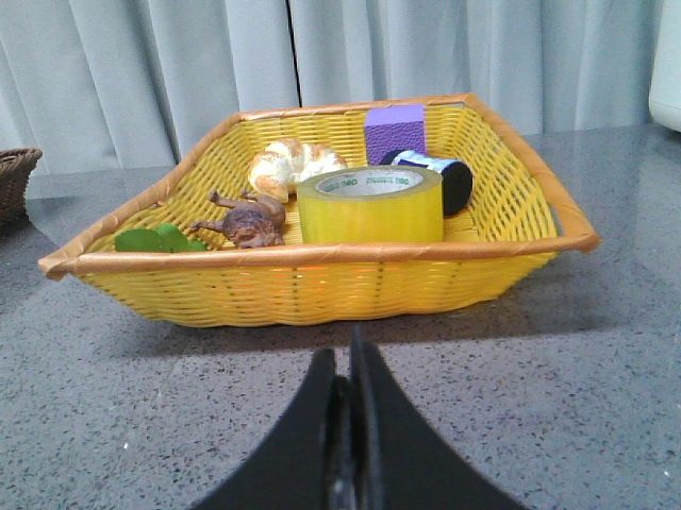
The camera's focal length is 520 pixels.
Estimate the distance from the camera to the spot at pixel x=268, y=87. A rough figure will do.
29 in.

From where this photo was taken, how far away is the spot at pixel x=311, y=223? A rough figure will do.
15 in.

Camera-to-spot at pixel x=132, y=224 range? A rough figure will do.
14 in.

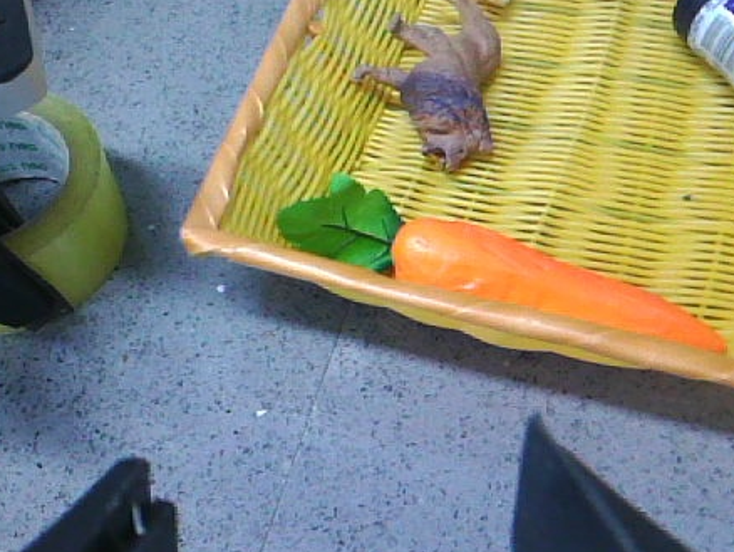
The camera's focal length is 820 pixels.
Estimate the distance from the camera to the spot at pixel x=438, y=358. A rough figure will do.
14 in.

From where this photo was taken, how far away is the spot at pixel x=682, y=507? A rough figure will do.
13 in.

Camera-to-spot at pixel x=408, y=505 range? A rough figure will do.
13 in.

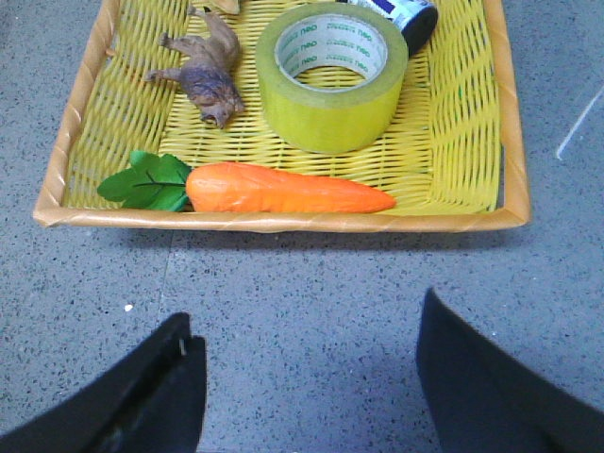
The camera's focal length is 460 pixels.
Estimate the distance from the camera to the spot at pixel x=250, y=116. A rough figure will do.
15 in.

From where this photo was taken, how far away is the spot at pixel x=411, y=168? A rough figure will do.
14 in.

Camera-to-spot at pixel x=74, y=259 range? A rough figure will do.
13 in.

